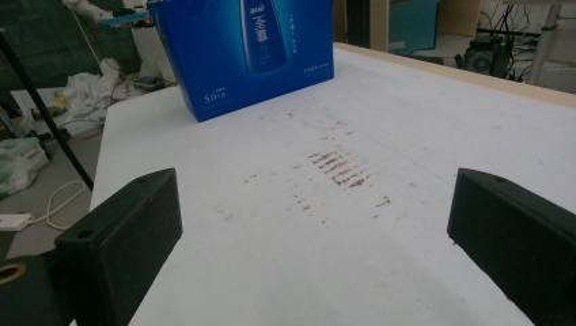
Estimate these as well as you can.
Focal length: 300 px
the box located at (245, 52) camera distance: 42.4cm
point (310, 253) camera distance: 21.3cm
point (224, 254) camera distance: 22.4cm
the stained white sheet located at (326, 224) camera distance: 23.4cm
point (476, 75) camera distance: 46.7cm
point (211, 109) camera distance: 43.8cm
